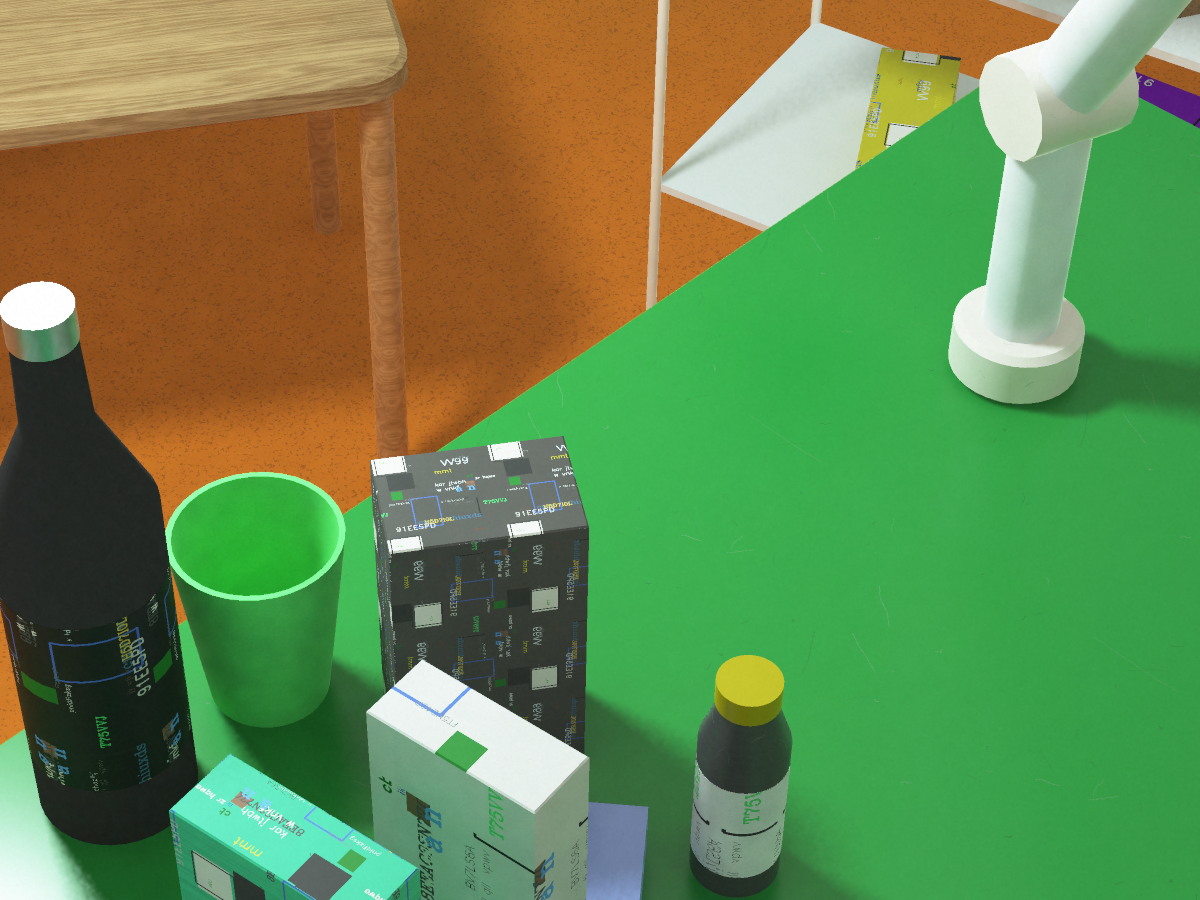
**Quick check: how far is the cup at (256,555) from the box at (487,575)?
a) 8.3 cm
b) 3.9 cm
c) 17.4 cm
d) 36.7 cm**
c

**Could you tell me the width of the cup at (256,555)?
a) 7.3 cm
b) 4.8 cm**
a

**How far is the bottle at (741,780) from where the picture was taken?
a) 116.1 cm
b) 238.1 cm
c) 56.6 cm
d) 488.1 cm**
a

